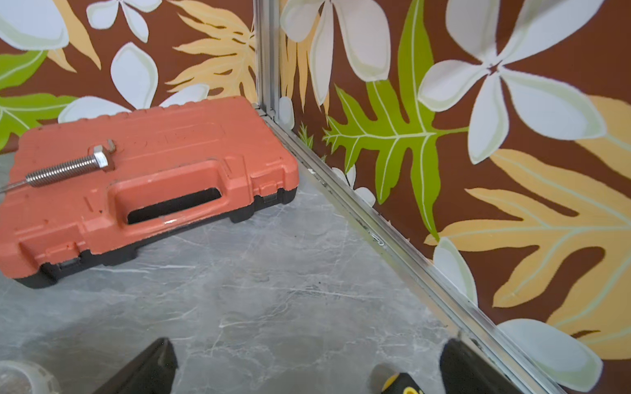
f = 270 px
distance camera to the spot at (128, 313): 0.228 metres.
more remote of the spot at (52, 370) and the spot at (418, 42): The spot at (418, 42).
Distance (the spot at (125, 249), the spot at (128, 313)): 0.054 metres.
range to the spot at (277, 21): 0.478 metres.
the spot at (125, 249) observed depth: 0.246 metres.
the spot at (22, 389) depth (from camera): 0.138 metres.
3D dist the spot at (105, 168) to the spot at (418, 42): 0.327 metres.
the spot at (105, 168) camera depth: 0.257 metres.
